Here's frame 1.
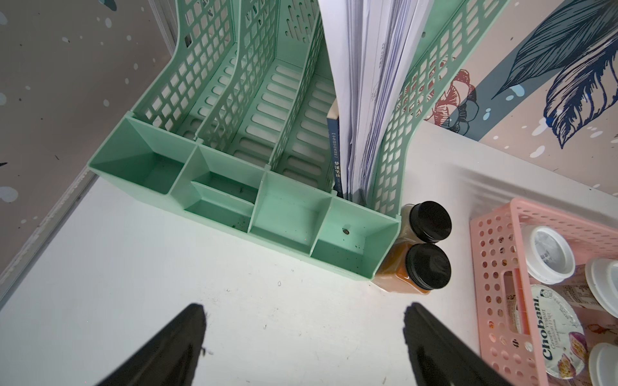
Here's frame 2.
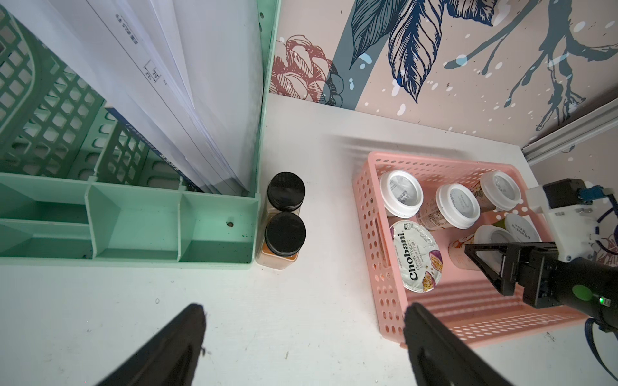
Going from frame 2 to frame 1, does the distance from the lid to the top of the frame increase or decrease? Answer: increase
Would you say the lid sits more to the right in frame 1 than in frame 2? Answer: yes
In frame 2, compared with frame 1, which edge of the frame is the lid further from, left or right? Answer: right
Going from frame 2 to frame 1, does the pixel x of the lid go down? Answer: no
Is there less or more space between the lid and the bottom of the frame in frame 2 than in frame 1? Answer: more
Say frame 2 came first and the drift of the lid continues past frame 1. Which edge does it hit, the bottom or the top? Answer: the bottom
